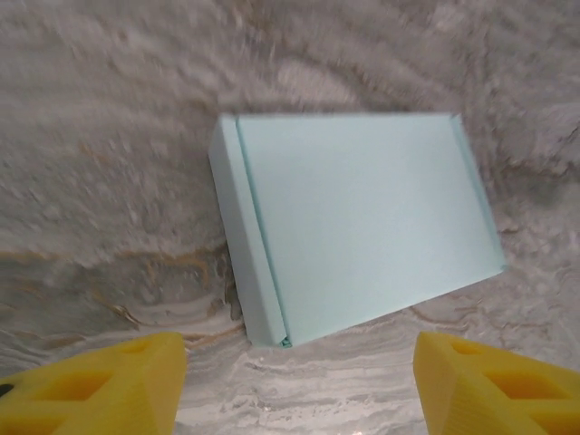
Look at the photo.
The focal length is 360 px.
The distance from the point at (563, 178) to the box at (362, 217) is 281 millimetres.
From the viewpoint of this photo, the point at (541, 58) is 376 millimetres away.
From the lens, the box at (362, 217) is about 173 millimetres away.
